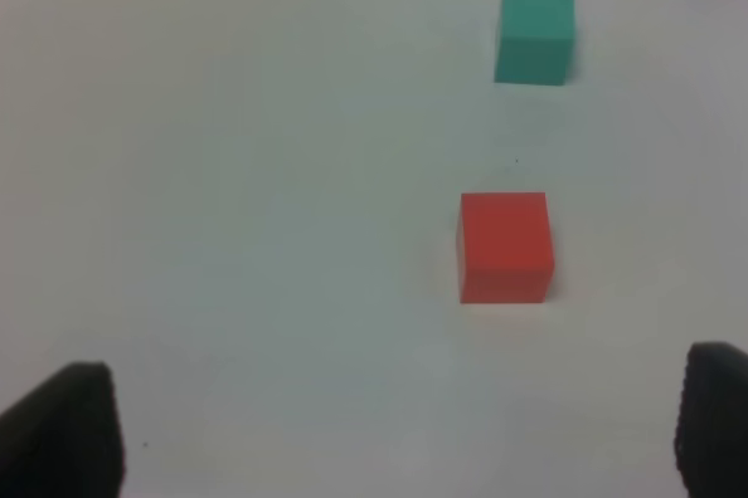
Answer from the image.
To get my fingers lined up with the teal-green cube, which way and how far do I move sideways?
102 mm right
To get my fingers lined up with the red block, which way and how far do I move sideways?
69 mm right
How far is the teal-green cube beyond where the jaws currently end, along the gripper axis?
329 mm
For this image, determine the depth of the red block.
356 mm
